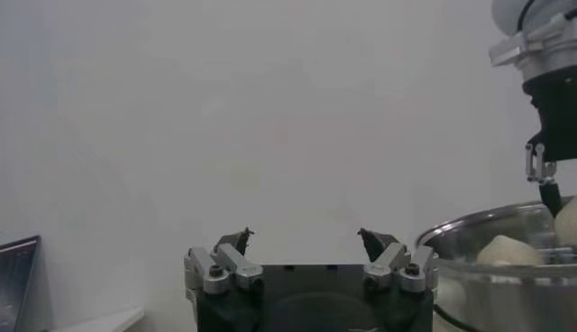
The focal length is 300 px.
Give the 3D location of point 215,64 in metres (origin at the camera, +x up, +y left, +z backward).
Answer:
(0.246, 0.178, -0.711)

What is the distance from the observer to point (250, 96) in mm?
705

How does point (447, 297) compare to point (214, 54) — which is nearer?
point (447, 297)

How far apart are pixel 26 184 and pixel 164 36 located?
19.93 inches

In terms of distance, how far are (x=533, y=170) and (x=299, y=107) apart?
451 millimetres

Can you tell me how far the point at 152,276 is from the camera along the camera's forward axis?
71.8cm

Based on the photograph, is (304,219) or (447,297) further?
(304,219)

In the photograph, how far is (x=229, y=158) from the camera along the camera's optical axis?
0.707 metres

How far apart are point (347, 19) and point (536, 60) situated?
1.426ft

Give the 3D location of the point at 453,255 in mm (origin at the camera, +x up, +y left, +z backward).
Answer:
(-134, -248, -447)

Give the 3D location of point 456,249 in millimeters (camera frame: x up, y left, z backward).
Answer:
(-126, -257, -453)

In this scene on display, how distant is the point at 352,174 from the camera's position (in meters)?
0.683

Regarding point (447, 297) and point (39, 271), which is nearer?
point (447, 297)

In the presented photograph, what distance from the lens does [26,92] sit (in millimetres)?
736

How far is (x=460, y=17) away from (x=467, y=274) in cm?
61.9

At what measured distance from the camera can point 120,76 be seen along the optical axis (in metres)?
0.726

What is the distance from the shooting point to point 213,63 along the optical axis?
0.711 metres

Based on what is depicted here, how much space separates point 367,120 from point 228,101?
1.080 feet

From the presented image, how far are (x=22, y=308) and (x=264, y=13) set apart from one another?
3.023ft

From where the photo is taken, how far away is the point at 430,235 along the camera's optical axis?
1.471 feet

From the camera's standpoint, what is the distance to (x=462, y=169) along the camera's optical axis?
0.656m
